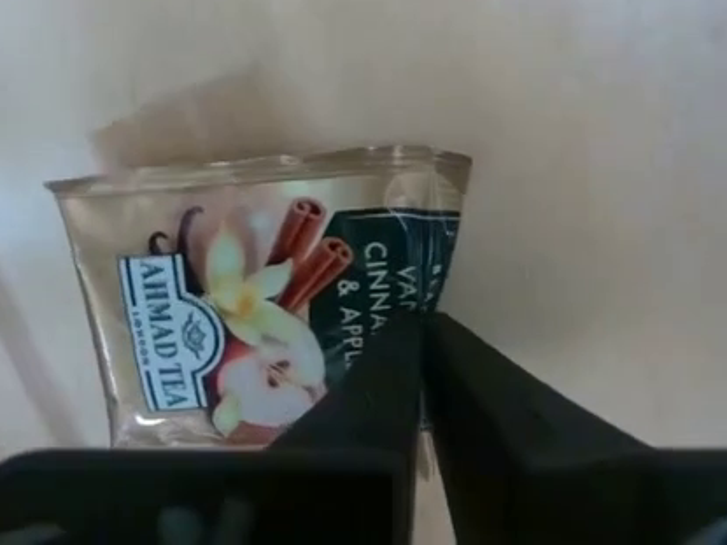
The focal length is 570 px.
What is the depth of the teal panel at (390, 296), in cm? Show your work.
Physical size: about 1.8 cm
Edge pixels: (332, 285), (435, 306)
Apparent size = sqrt((435 - 332)^2 + (306 - 285)^2) = 105 px
Depth = focal length * physical size / apparent size = 570 * 1.8 / 105 = 9.8 cm
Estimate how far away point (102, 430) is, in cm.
12.0
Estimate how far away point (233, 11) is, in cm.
9.3
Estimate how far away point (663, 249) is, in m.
0.093
